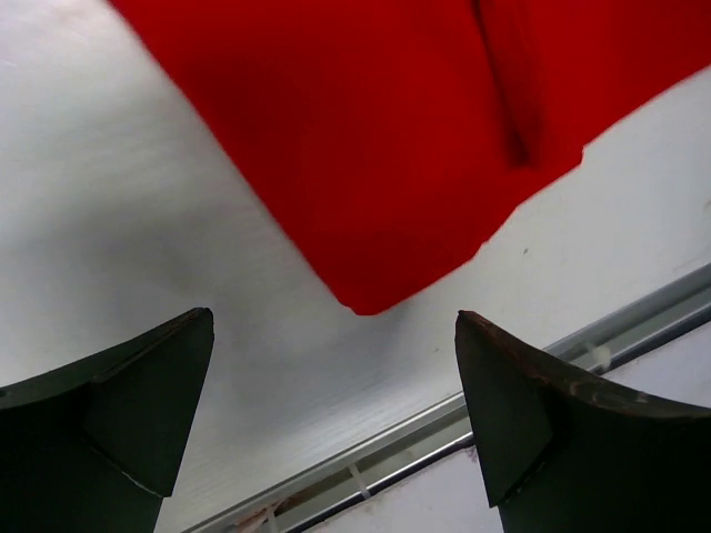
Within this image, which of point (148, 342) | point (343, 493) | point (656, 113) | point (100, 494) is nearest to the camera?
point (100, 494)

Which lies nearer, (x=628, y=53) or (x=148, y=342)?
(x=148, y=342)

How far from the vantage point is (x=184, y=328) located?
0.127m

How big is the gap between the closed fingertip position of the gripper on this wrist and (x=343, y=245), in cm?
2.9

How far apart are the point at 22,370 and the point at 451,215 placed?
0.536 ft

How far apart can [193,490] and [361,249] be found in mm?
138

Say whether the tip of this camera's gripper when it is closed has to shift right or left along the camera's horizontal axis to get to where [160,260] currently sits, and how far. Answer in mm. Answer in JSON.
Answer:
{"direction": "left", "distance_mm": 57}

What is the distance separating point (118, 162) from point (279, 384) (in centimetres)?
10.7

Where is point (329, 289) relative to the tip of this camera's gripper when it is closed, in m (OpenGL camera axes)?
(-0.002, 0.009, -0.023)

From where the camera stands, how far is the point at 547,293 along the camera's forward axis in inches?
8.49

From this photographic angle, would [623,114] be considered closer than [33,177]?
No

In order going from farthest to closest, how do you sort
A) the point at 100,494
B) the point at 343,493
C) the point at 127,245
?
1. the point at 343,493
2. the point at 127,245
3. the point at 100,494

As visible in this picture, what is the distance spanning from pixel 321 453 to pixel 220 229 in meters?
0.130

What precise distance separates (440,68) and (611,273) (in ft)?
0.494

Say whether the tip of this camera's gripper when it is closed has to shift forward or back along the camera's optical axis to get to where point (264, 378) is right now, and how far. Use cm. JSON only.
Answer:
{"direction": "forward", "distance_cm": 3.3}

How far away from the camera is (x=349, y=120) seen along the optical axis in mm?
142

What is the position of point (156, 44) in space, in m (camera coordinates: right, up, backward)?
(-0.051, 0.061, -0.116)

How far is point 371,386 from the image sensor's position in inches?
8.12

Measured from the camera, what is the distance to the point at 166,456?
0.113m

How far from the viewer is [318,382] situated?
194mm

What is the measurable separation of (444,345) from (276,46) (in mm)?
148

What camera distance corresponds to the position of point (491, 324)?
0.125 m

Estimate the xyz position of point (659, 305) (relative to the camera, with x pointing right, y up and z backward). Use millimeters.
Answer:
(184, -21, -254)

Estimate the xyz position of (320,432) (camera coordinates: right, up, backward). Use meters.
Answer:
(-0.013, -0.078, -0.209)

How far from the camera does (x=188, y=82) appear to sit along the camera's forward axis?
123 millimetres

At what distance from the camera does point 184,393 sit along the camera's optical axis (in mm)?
126

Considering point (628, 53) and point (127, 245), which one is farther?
point (628, 53)
